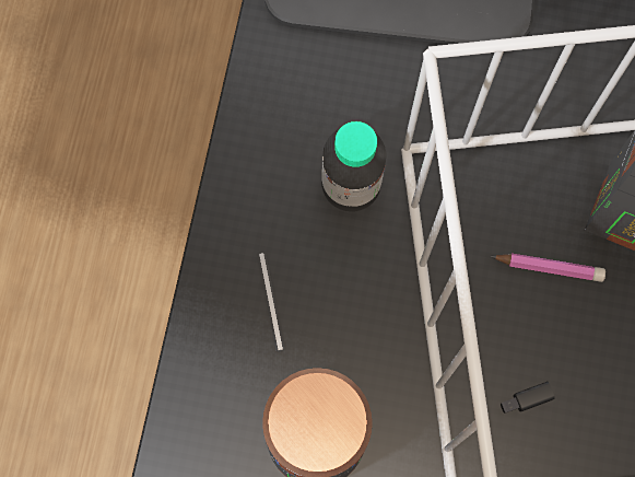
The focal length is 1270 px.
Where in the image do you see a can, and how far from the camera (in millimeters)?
(317, 427), 851 millimeters

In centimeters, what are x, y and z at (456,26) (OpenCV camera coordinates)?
(11.3, -17.2, 103.2)

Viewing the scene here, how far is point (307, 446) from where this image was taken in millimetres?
847

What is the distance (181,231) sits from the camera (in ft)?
5.984

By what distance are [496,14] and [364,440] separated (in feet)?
1.262

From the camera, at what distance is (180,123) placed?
1.865 meters

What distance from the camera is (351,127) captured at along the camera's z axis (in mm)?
913

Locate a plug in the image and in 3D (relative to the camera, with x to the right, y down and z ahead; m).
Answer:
(529, 398), at (0.160, 0.120, 0.955)

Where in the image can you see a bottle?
[353,166]

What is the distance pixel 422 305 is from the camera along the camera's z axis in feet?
3.211

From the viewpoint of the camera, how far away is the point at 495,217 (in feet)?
3.290

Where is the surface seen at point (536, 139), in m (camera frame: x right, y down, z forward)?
(0.174, -0.079, 1.012)

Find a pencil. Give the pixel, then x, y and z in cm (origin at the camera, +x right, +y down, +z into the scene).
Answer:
(552, 266), at (18.2, 2.2, 98.3)

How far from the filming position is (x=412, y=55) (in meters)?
1.036

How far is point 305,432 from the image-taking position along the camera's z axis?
2.788ft

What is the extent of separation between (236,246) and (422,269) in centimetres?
14.6
